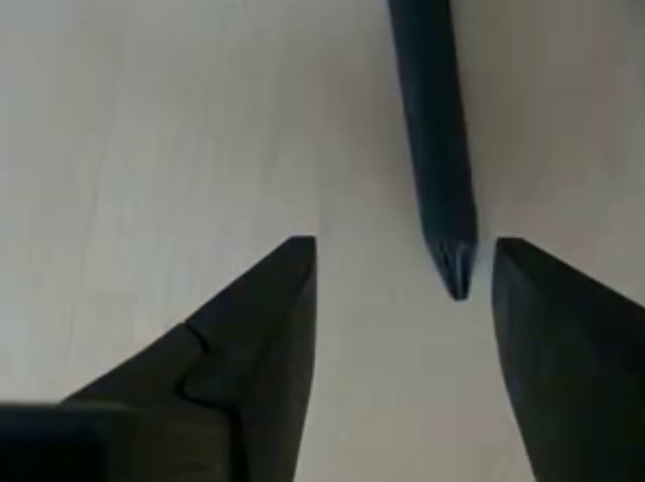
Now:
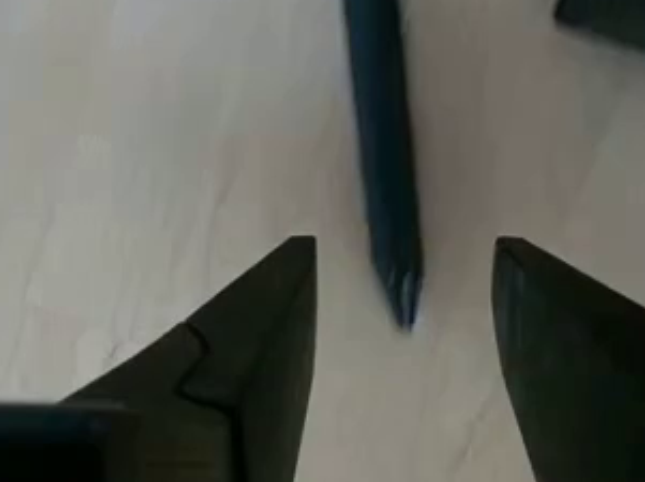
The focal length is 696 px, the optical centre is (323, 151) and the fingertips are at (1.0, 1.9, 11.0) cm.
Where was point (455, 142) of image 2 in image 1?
[506, 105]
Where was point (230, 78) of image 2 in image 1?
[271, 43]
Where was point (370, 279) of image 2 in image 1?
[421, 246]
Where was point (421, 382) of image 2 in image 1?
[479, 346]
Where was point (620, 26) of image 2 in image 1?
out of view
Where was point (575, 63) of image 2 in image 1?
[631, 19]
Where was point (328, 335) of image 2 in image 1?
[380, 302]
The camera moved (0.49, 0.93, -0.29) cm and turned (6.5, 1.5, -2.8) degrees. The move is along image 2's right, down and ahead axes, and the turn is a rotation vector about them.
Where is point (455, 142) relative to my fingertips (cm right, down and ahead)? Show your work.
Match in image 1: (506, 105)
Lens distortion: small
Without the rotation = (506, 105) rotated by (-6.5, -1.5, 2.8) degrees = (487, 193)
Disparity in y = 193 - 142 = 51 px
Pixels from centre = 193 - 151 = 42 px
Depth = (focal length * move down - pixels from centre * move ahead) / disparity = (696 * 0.93 - 42 * (-0.29)) / 51 = (647.28 - (-12.18)) / 51 = 659.46 / 51 = 12.9 cm
Right of the camera = (x - centre x) * depth / focal length = (455 - 323) * 12.9 / 696 = 2.4 cm
Down from the camera = (y - centre y) * depth / focal length = (142 - 151) * 12.9 / 696 = -0.2 cm
From the fingertips = (right, down, depth) - fingertips = (2.4, -0.2, 12.9) - (1.0, 1.9, 11.0) = (1.4, -2.1, 1.9) cm
Would the fingertips close on that exact spot? no
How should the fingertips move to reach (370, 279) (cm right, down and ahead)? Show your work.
Match in image 1: (421, 246)
Lens distortion: small
Without the rotation = (421, 246) rotated by (-6.5, -1.5, 2.8) degrees = (398, 332)
Disparity in y = 332 - 279 = 53 px
Pixels from centre = 332 - 151 = 181 px
Depth = (focal length * move down - pixels from centre * move ahead) / disparity = (696 * 0.93 - 181 * (-0.29)) / 53 = (647.28 - (-52.49)) / 53 = 699.77 / 53 = 13.2 cm
Right of the camera = (x - centre x) * depth / focal length = (370 - 323) * 13.2 / 696 = 0.9 cm
Down from the camera = (y - centre y) * depth / focal length = (279 - 151) * 13.2 / 696 = 2.4 cm
From the fingertips = (right, down, depth) - fingertips = (0.9, 2.4, 13.2) - (1.0, 1.9, 11.0) = (-0.1, 0.5, 2.2) cm
Would the fingertips close on that exact spot? no
